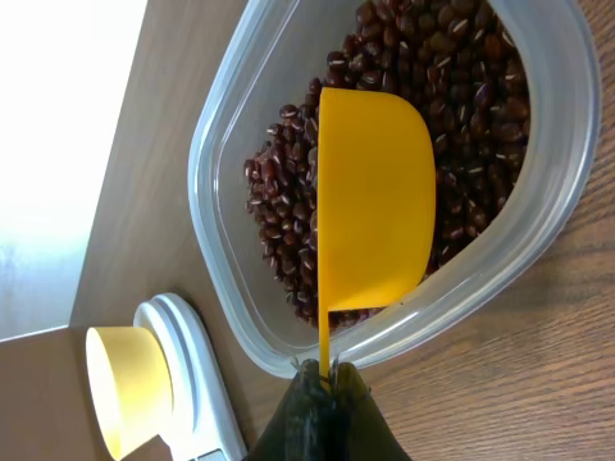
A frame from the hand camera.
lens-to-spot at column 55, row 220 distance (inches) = 28.3
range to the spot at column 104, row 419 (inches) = 16.6
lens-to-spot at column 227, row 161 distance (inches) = 7.7
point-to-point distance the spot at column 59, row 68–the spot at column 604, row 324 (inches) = 21.5
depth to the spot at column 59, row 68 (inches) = 18.6
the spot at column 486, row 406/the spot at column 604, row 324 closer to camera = spot at column 604, row 324
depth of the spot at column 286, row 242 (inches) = 7.3
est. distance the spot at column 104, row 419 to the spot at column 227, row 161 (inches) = 13.9
